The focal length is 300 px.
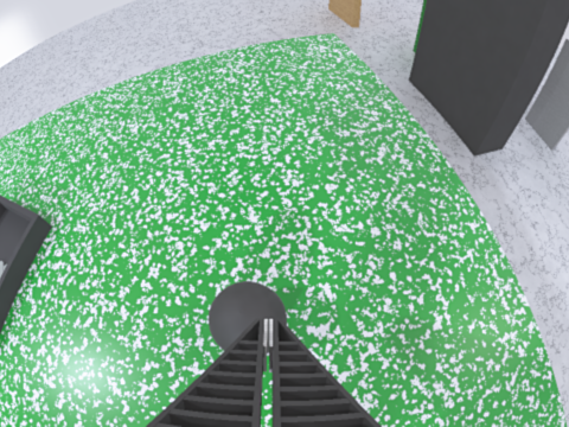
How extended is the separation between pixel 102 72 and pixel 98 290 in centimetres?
240.5

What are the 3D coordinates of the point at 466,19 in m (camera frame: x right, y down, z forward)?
(0.829, -0.859, 0.964)

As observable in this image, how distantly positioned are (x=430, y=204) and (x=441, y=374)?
0.482 ft

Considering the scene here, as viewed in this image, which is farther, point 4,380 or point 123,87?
point 123,87

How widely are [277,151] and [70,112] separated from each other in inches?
13.72

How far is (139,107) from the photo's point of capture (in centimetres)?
34.6

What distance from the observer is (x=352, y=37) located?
6.259 ft

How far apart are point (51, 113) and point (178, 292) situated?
411 mm

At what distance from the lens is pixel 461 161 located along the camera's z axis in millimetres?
1247

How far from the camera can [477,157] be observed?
126.4 centimetres

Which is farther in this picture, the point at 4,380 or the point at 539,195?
the point at 539,195

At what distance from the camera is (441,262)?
222 millimetres

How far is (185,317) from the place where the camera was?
206 mm

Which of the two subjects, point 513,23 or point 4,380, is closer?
point 4,380

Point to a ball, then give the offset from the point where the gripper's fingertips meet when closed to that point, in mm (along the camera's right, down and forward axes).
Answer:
(242,311), offset (-16, 2, 34)

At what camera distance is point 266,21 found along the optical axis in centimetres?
210.2

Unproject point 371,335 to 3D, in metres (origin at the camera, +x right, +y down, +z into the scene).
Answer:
(0.063, 0.087, 0.196)

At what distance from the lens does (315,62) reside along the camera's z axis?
38.0 centimetres
